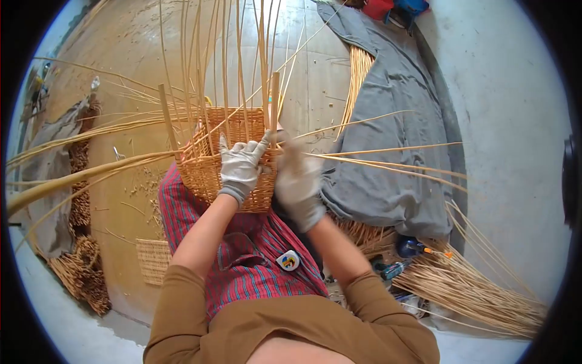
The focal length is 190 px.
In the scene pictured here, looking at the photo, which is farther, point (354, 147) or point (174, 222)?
point (354, 147)

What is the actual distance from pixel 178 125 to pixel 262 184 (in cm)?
58.9

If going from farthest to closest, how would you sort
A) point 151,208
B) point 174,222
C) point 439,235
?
point 439,235, point 151,208, point 174,222

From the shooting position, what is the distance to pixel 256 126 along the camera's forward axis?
77.3cm

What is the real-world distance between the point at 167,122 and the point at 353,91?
932 mm

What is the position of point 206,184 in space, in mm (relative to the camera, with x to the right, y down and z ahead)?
(-250, 9, 506)

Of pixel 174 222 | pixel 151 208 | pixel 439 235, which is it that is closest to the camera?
pixel 174 222

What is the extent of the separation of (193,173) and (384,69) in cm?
112.0

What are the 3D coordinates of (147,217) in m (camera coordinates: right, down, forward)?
(-0.746, 0.185, 0.734)

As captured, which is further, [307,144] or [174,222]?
[307,144]

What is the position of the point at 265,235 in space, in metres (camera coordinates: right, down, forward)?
(-0.074, 0.148, 0.503)

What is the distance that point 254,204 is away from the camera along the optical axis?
0.586 meters

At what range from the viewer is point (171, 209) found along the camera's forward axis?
43.1 centimetres

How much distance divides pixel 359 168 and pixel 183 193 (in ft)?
2.247

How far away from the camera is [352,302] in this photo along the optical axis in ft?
1.018

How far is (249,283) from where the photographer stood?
0.391m

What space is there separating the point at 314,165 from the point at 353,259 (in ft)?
1.854

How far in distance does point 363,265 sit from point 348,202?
0.423m

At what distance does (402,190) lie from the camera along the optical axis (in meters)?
0.766

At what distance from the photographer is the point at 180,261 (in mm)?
276

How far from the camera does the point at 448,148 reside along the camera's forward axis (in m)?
1.026

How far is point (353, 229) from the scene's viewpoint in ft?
2.880
